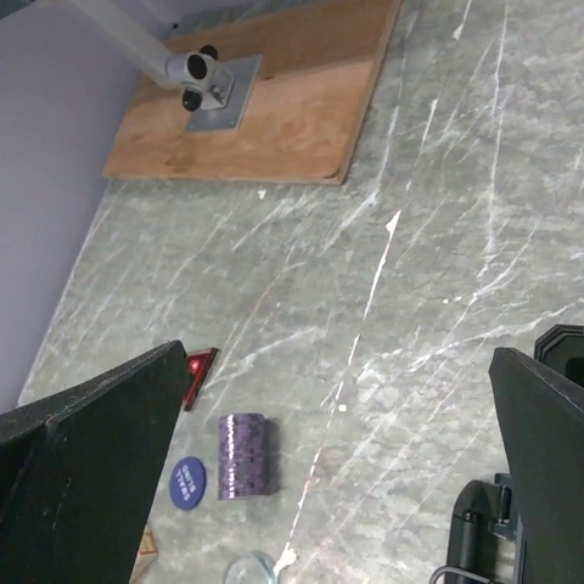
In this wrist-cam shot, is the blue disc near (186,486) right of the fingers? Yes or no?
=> no
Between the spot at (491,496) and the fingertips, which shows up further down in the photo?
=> the spot at (491,496)
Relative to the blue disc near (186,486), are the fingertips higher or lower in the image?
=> higher
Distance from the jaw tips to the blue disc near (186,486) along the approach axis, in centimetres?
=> 9.7
